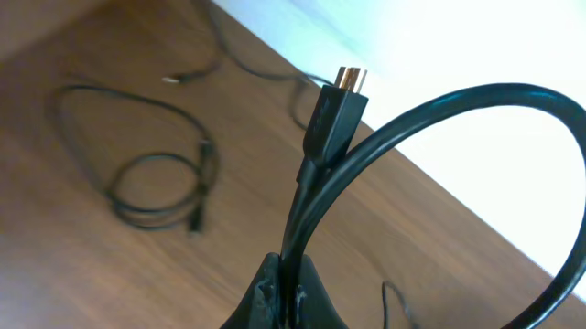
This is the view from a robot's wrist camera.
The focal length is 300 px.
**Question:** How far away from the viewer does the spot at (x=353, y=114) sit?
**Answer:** About 8.1 centimeters.

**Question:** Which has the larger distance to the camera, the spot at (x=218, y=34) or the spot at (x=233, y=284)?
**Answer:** The spot at (x=218, y=34).

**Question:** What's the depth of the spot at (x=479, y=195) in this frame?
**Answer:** About 58.6 centimeters.

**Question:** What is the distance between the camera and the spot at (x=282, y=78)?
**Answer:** About 58.6 centimeters.

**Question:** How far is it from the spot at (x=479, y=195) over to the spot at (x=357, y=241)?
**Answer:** About 27.8 centimeters.

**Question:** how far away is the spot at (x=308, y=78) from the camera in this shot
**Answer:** About 60.4 centimeters.

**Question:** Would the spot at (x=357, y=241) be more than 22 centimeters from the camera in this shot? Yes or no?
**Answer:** Yes.

